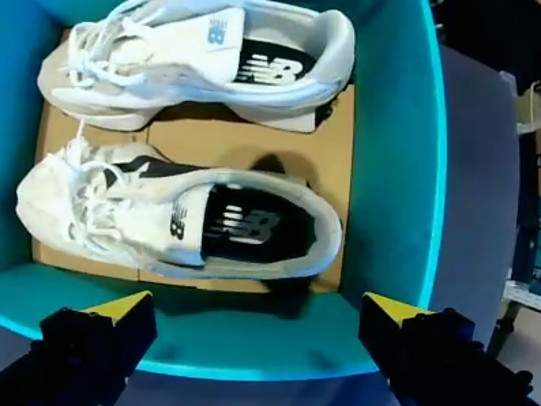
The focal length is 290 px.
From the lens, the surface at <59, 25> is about 22 centimetres away.
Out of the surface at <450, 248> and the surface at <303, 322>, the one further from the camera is the surface at <450, 248>.
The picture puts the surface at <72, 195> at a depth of 17 centimetres.
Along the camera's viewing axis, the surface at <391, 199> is 21 centimetres out.
